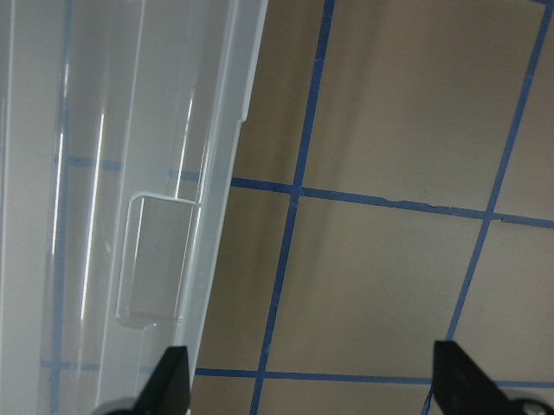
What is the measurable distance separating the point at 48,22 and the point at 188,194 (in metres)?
0.199

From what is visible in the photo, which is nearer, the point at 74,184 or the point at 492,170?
the point at 74,184

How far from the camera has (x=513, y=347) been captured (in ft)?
1.811

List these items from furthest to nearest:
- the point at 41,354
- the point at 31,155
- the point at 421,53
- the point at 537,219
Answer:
the point at 537,219, the point at 41,354, the point at 421,53, the point at 31,155

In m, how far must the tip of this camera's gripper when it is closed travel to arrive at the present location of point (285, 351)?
0.359

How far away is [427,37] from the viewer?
0.414 meters

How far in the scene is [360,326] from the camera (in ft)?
1.653

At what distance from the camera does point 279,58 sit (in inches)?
15.70

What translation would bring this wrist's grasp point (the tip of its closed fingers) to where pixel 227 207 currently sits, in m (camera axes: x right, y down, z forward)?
(-0.067, -0.058, 0.274)

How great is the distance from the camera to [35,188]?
0.400 meters

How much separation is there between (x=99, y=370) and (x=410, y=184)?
0.420m

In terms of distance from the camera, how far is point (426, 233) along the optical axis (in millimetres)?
480

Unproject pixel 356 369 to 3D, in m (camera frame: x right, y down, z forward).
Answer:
(0.100, 0.210, 0.522)

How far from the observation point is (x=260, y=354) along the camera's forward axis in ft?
1.620

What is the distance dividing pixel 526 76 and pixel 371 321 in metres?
0.334

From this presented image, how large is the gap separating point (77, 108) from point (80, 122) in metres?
0.013

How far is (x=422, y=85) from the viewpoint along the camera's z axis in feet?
1.405

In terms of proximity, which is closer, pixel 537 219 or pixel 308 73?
pixel 308 73

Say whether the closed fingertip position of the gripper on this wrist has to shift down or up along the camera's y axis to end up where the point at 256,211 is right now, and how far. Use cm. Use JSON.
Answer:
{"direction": "up", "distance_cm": 5.3}

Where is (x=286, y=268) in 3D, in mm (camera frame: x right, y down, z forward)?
(8, 71, 466)

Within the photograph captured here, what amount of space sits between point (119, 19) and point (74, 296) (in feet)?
0.946

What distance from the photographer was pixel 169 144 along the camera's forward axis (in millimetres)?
407

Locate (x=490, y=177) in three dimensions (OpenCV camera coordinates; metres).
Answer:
(0.248, -0.035, 0.472)

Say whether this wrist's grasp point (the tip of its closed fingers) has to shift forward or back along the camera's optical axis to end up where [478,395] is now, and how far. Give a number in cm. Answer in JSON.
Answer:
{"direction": "back", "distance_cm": 4.8}

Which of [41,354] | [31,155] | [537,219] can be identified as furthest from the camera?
[537,219]

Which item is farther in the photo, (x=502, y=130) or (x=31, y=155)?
(x=502, y=130)

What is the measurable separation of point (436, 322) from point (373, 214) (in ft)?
0.585
